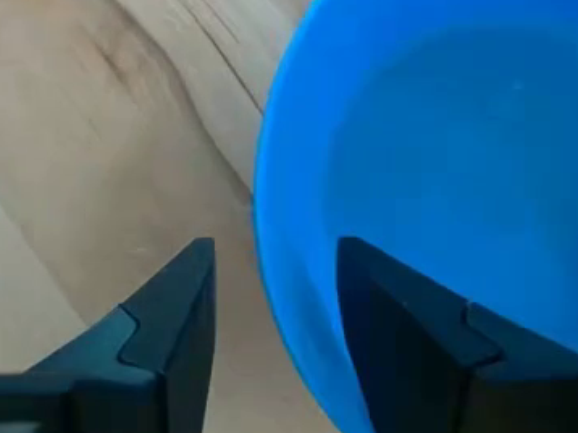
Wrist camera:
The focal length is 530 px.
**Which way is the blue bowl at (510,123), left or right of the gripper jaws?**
right

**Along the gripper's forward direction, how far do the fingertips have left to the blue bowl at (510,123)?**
0.035 meters

